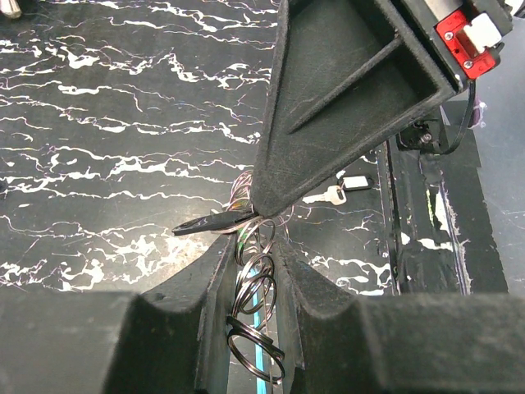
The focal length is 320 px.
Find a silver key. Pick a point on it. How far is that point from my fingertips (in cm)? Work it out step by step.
Where the fingertips would meet: pixel (252, 240), depth ≈ 14.9 cm
Silver key: pixel (334, 196), depth ≈ 38.8 cm
Ahead = object depth − fingertip depth = 38.8 − 14.9 = 23.9 cm
Right of the fingertips ≈ 9.5 cm
Down from the fingertips ≈ -2.2 cm
Total distance = √(ahead² + right² + down²) = √(23.9² + 9.5² + (-2.2)²) = 25.8 cm
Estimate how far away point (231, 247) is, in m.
0.121
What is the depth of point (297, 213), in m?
0.375
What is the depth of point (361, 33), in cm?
11.3
